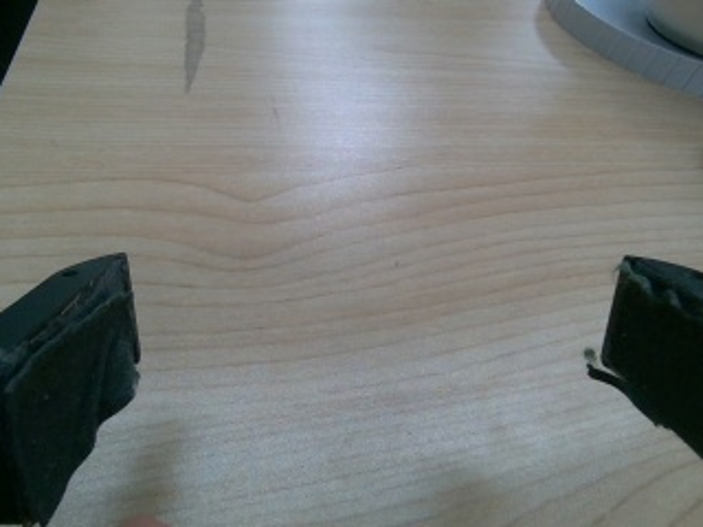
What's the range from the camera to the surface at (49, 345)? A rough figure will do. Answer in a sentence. The range from the camera to the surface at (49, 345) is 0.06 meters.
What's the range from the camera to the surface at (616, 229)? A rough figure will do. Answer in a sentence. The range from the camera to the surface at (616, 229) is 0.18 meters.
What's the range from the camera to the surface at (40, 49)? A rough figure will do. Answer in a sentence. The range from the camera to the surface at (40, 49) is 0.20 meters.
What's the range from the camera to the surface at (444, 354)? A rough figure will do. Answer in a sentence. The range from the camera to the surface at (444, 354) is 0.13 meters.
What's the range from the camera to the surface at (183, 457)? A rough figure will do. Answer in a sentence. The range from the camera to the surface at (183, 457) is 0.10 meters.
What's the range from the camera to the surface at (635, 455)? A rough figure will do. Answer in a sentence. The range from the camera to the surface at (635, 455) is 0.12 meters.
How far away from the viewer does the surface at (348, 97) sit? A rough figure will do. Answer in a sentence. The estimated depth of the surface at (348, 97) from the camera is 0.21 meters.
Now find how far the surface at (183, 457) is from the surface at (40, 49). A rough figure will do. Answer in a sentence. The vector from the surface at (40, 49) to the surface at (183, 457) has a length of 0.19 meters.
